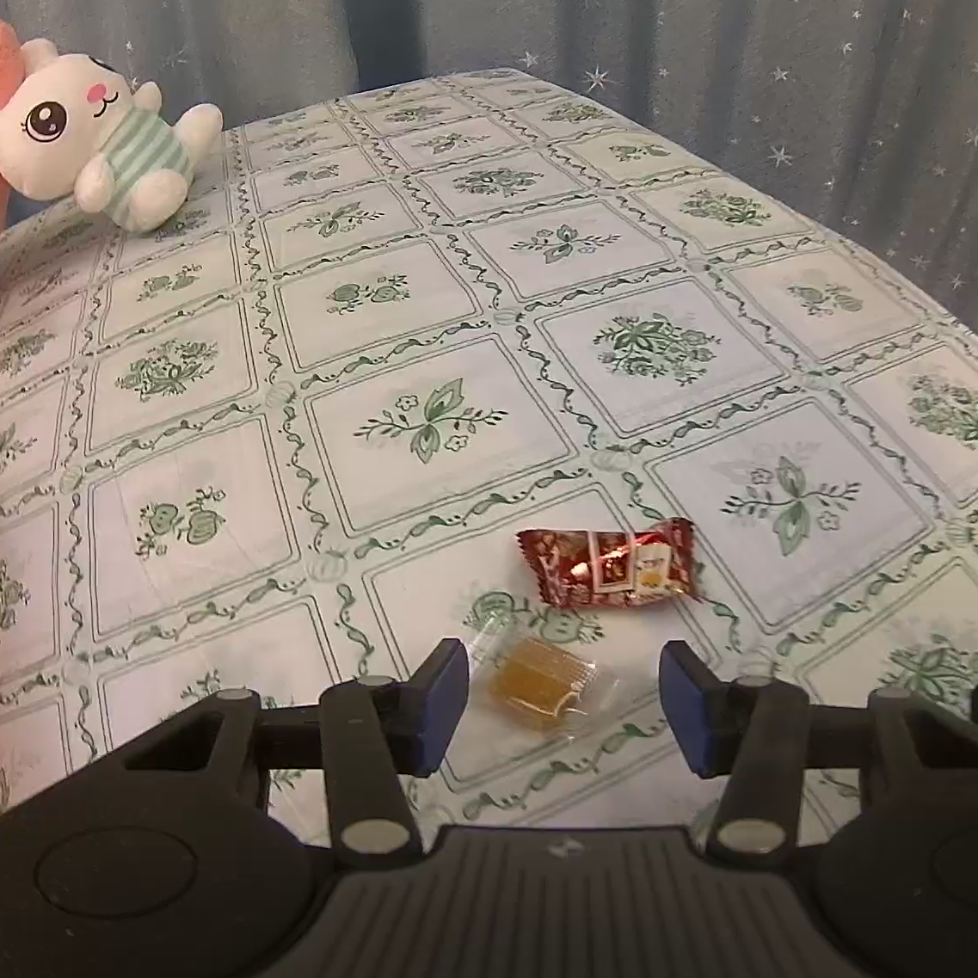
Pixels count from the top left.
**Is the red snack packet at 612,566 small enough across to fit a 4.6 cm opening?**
yep

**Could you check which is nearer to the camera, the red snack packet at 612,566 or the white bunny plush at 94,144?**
the red snack packet

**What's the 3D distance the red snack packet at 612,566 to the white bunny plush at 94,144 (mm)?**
397 mm

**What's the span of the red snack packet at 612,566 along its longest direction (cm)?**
4.8 cm

